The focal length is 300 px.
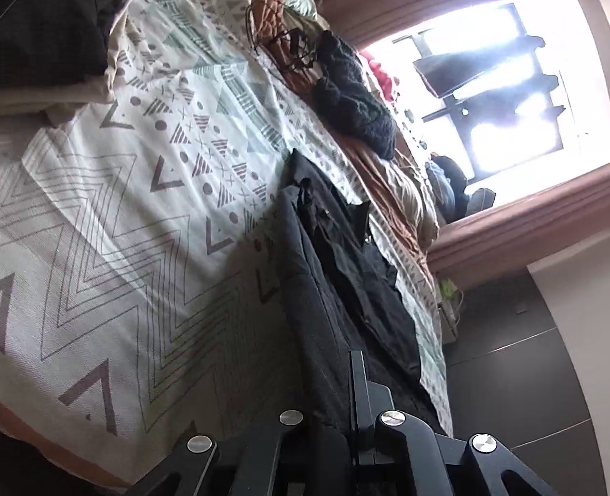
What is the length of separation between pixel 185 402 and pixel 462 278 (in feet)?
7.134

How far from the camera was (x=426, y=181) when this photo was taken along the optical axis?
69.98 inches

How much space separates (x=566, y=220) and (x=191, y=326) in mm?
2353

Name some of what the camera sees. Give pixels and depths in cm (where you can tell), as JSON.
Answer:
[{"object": "black jacket", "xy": [336, 274]}, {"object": "dark knitted garment", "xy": [356, 105], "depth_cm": 86.5}, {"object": "window", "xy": [504, 86]}, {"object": "dark floor", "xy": [520, 380], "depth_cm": 136.0}, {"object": "patterned bedspread", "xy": [94, 235], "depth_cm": 17.4}]

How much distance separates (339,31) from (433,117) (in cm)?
139.4

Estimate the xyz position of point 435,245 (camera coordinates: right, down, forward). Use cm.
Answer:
(83.9, -2.7, 179.9)

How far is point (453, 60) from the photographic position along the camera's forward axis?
4.941 feet

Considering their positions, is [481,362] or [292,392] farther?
[481,362]

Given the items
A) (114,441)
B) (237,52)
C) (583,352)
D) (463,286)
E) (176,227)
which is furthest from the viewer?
(463,286)

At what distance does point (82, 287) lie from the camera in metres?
0.151

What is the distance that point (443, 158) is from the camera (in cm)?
207.8

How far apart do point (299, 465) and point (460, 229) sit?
6.509 feet

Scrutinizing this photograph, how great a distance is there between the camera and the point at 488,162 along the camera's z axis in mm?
2383

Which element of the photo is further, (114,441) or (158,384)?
(158,384)

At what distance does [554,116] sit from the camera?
1.512m

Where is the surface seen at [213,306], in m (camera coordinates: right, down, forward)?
(-0.082, 0.050, 0.254)

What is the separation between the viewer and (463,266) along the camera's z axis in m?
1.883

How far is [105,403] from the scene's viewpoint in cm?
12.7
